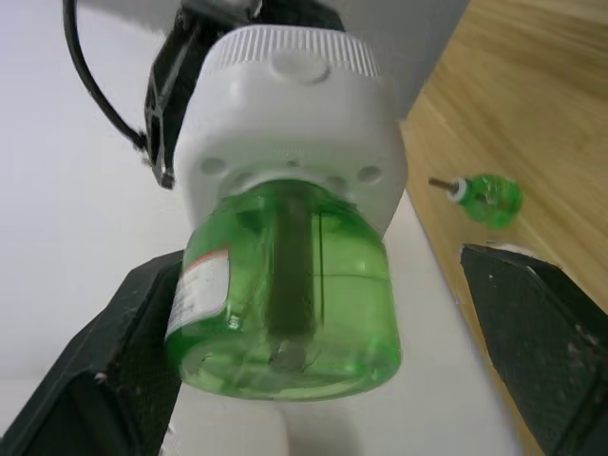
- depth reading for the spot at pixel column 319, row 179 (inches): 3.2
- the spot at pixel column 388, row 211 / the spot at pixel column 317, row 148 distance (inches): 1.1
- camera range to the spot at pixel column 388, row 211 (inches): 3.7
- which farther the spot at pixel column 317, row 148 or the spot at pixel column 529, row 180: spot at pixel column 529, row 180
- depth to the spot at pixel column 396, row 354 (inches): 2.9
